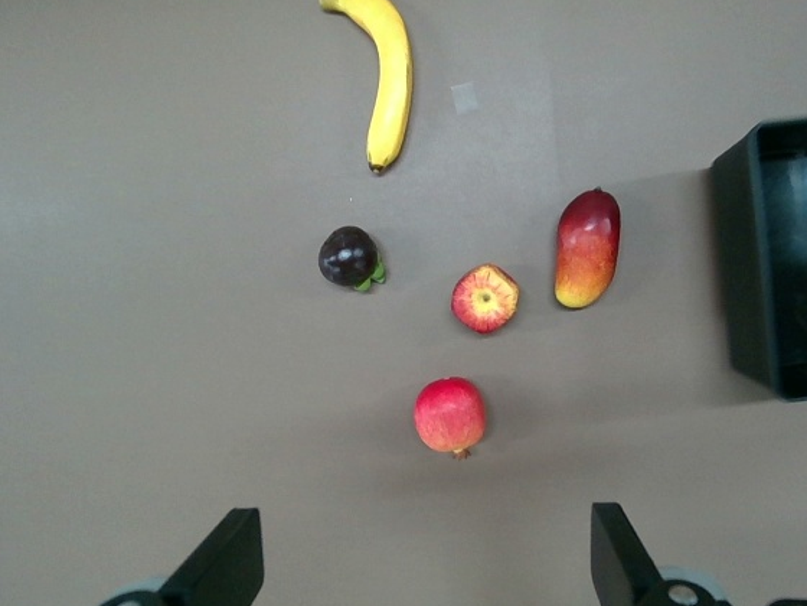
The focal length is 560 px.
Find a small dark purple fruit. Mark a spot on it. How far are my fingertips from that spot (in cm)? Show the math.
Where the fingertips would meet: at (430, 517), depth ≈ 16.4 cm
Small dark purple fruit: at (350, 260), depth ≈ 56.4 cm
Forward = object depth - fingertip depth = 56.4 - 16.4 = 40.0 cm
Right of the fingertips ≈ -10.5 cm
Down from the fingertips ≈ -10.9 cm
Straight-line distance = sqrt(forward^2 + right^2 + down^2) = sqrt(40.0^2 + (-10.5)^2 + (-10.9)^2) = 42.8 cm
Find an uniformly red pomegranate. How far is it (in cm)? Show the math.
Location: (450, 414)
Edges: (449, 377), (449, 452)
Span in the image = 452 - 377 = 75 px
Real span ≈ 7.7 cm
Distance from the camera = focal length * real span / span in the image = 560 * 7.7 / 75 = 57.5 cm
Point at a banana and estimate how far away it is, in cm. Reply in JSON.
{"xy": [372, 12], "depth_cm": 56.2}
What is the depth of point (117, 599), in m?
0.104
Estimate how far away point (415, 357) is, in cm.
62.5
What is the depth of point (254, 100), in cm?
60.1
